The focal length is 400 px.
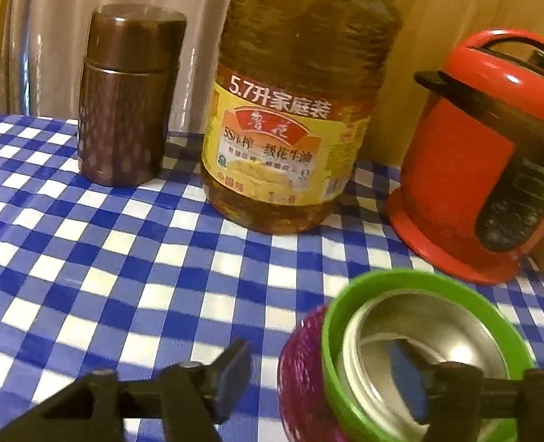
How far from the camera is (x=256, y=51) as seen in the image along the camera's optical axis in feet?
1.06

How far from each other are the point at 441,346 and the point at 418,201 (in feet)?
0.70

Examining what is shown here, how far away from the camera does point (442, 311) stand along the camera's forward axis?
261mm

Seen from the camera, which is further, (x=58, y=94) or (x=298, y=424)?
(x=58, y=94)

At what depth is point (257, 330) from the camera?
324 mm

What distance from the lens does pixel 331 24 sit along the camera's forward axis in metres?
0.30

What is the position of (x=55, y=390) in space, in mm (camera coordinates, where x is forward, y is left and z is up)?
(236, 161, -116)

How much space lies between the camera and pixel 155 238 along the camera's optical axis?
390 mm

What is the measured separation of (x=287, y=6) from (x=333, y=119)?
0.11m

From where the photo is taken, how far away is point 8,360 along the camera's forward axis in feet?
0.79

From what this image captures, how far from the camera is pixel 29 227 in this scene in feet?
1.16

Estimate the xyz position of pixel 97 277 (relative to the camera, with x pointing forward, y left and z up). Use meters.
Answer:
(0.330, 0.158, -0.048)

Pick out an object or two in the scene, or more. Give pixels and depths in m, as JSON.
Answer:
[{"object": "green bowl", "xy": [333, 340], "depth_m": 0.220}, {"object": "red electric cooker", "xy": [493, 153], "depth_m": 0.344}, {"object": "brown canister", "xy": [128, 95], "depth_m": 0.391}, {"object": "blue-and-white checked tablecloth", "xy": [41, 260], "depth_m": 0.327}, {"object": "large oil bottle", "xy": [301, 100], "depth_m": 0.335}, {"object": "purple bowl", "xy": [304, 393], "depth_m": 0.231}]

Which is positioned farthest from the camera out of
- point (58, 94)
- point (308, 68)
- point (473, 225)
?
point (58, 94)

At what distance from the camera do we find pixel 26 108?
1.35 meters

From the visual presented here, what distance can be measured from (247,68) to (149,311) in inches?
8.85

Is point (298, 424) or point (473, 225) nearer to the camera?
point (298, 424)

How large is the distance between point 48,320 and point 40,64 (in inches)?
55.30
